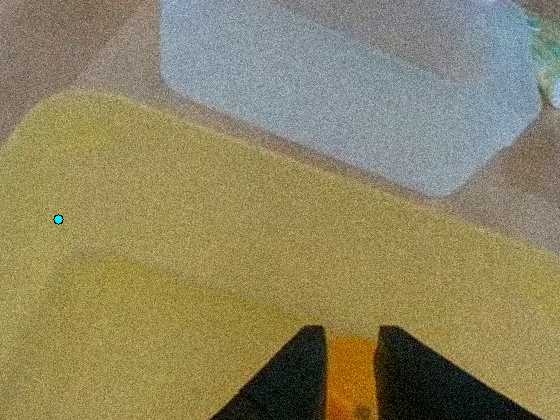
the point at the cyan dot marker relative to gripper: left: 9.7 centimeters; up: 0.2 centimeters; forward: 9.2 centimeters
